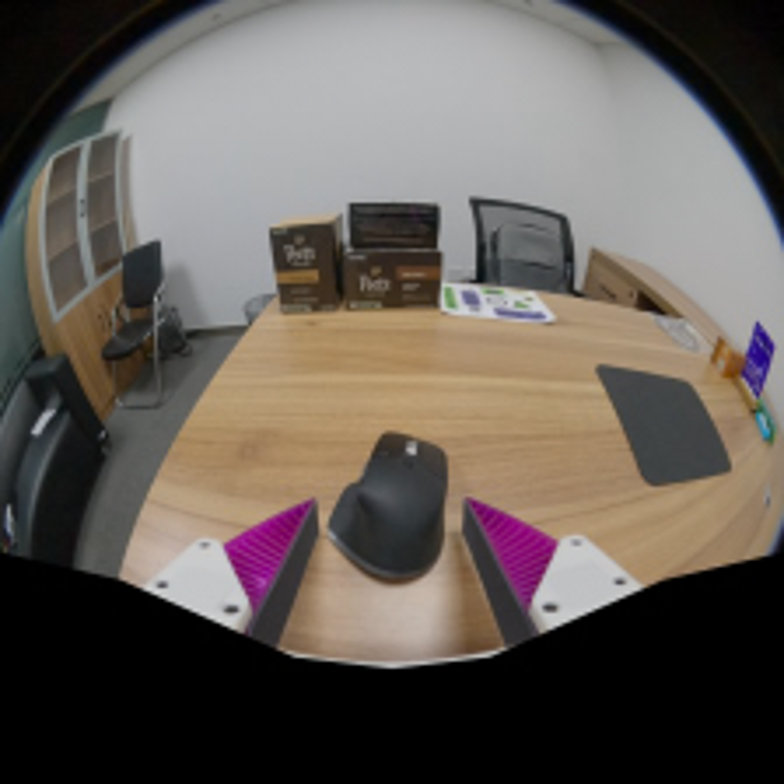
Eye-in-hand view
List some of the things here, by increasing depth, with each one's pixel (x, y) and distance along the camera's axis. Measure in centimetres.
- black computer mouse: [390, 523]; 17.5 cm
- brown coffee box: [306, 250]; 39.9 cm
- brown coffee box: [372, 278]; 43.6 cm
- white printed paper: [456, 299]; 50.9 cm
- black chair: [516, 243]; 84.0 cm
- gray trash bin: [253, 309]; 169.0 cm

